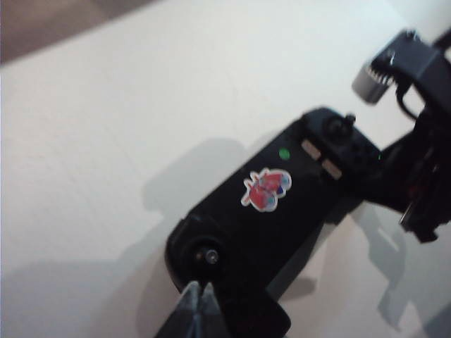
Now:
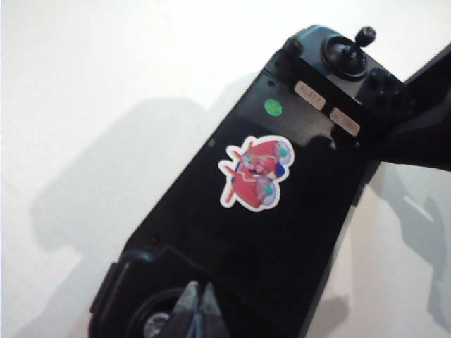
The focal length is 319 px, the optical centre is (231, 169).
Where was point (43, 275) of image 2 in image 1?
[144, 222]
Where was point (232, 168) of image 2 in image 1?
[251, 185]
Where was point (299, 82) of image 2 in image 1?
[306, 140]
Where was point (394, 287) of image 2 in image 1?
[353, 286]
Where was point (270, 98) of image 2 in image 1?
[284, 148]
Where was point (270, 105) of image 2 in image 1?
[282, 152]
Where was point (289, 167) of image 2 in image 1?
[287, 190]
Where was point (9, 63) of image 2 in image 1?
[143, 110]
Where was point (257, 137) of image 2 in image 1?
[270, 169]
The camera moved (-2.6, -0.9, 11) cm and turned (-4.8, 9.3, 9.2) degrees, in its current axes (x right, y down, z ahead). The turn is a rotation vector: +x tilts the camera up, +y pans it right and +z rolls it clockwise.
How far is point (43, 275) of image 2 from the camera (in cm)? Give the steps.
Match in image 1: (144, 222)
Lens distortion: small
Without the rotation = (144, 222) rotated by (4.8, -9.3, -9.2) degrees = (95, 215)
Parallax in y = 215 - 275 = -60 px
Pixels from centre = 215 - 169 = 46 px
Depth = (focal length * move down - pixels from centre * move ahead) / parallax = (319 * (-0.9) - 46 * 11) / (-60) = (-287.1 - 506) / (-60) = -793.1 / (-60) = 13.2 cm
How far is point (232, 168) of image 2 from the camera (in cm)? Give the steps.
Match in image 1: (251, 185)
Lens distortion: small
Without the rotation = (251, 185) rotated by (4.8, -9.3, -9.2) degrees = (199, 159)
Parallax in x = 199 - 232 = -33 px
Pixels from centre = 199 - 231 = -32 px
Depth = (focal length * move right - pixels from centre * move ahead) / parallax = (319 * (-2.6) - (-32) * 11) / (-33) = (-829.4 - (-352)) / (-33) = -477.4 / (-33) = 14.5 cm
